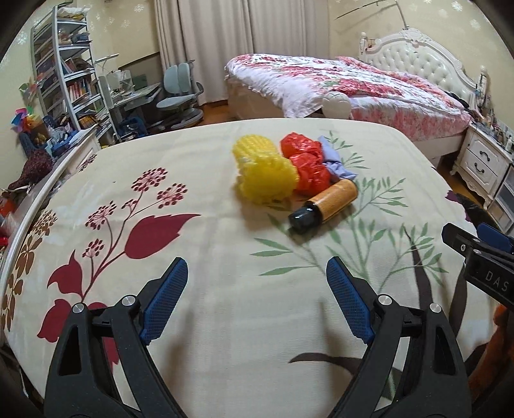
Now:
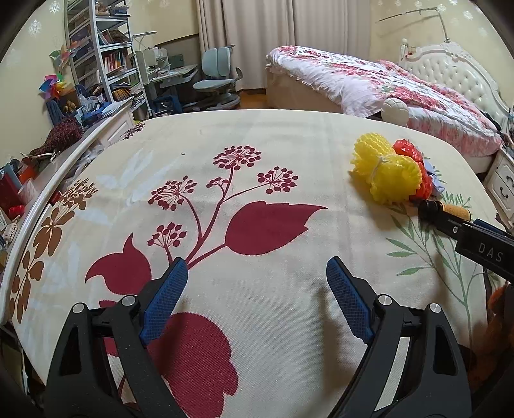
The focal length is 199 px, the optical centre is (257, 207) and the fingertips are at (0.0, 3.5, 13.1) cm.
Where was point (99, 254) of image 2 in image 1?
[55, 267]
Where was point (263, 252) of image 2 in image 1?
[145, 256]
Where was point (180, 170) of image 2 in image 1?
[109, 196]
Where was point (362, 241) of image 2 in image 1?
[225, 243]
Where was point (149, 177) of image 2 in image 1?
[89, 205]
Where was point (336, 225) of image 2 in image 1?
[204, 230]
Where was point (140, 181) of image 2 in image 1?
[83, 208]
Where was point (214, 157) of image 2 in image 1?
[134, 181]
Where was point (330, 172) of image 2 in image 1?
[217, 180]
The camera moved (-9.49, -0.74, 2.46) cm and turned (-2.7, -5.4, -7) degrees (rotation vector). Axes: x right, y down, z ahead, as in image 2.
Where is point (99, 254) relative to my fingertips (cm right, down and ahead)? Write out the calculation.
In image 1: (55, 267)
Lens distortion: too large to triangulate
Estimated depth ≈ 14.2 cm
Right of the camera ≈ -15.2 cm
Down from the camera ≈ 4.4 cm
Offset = (right, down, depth) - fingertips = (-15.2, 4.4, 14.2) - (0.0, 3.5, 13.1) = (-15.2, 0.9, 1.1) cm
Between the fingers? no
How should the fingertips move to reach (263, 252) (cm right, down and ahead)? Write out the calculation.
In image 1: (145, 256)
Lens distortion: too large to triangulate
Estimated depth ≈ 14.0 cm
Right of the camera = (x - centre x) · depth / focal length = (263 - 257) · 14.0 / 199 = 0.4 cm
Down from the camera = (y - centre y) · depth / focal length = (252 - 207) · 14.0 / 199 = 3.2 cm
Offset = (right, down, depth) - fingertips = (0.4, 3.2, 14.0) - (0.0, 3.5, 13.1) = (0.4, -0.3, 0.9) cm
Between the fingers? maybe
